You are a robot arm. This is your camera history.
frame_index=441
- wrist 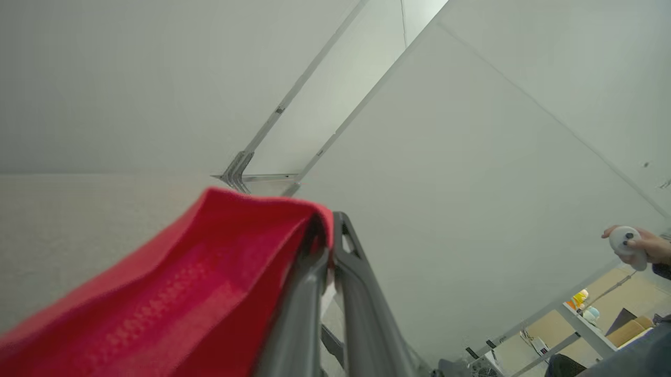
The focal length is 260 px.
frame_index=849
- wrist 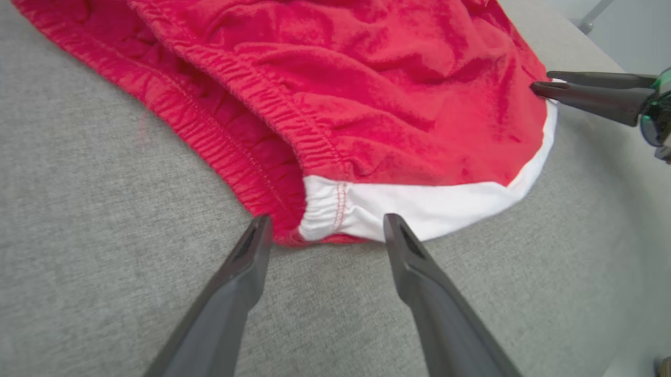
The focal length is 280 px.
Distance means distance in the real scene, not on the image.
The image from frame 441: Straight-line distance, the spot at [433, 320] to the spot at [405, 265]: 0.197 m.
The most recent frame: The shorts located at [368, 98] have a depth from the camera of 0.141 m.
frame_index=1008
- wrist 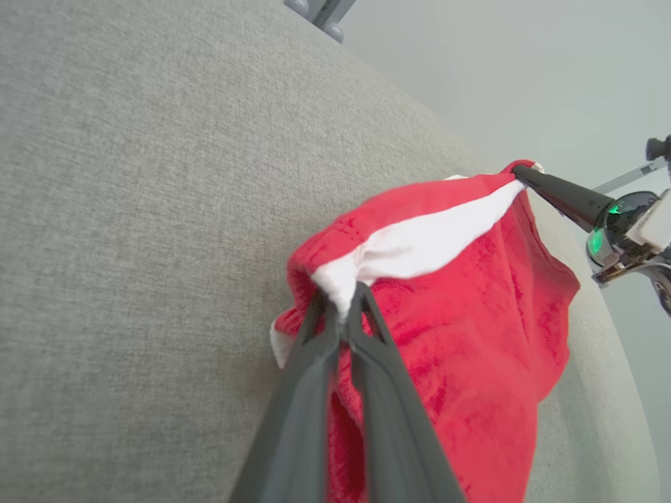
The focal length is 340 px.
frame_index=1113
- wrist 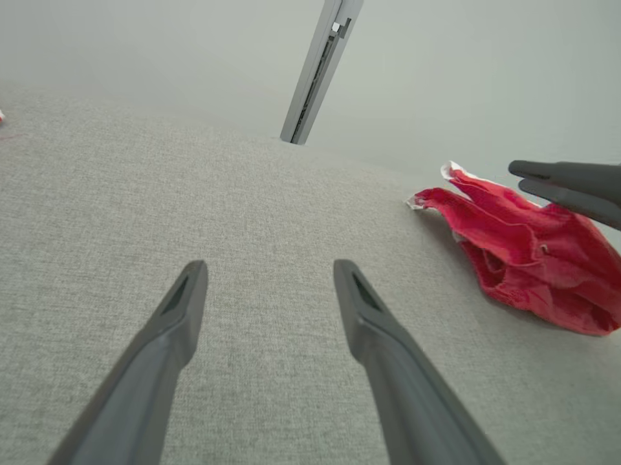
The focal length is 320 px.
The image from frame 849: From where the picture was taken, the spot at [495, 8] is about 0.236 m away.
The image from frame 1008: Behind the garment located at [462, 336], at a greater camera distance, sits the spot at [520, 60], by 0.495 m.
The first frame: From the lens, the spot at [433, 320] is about 0.810 m away.
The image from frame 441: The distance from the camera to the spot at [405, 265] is 0.824 m.
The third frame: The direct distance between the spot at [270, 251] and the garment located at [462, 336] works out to 0.112 m.
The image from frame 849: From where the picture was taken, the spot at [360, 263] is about 0.126 m away.
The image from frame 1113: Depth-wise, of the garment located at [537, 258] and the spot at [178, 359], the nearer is the spot at [178, 359].
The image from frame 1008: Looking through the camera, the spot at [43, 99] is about 0.118 m away.
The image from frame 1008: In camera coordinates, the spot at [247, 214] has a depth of 0.151 m.
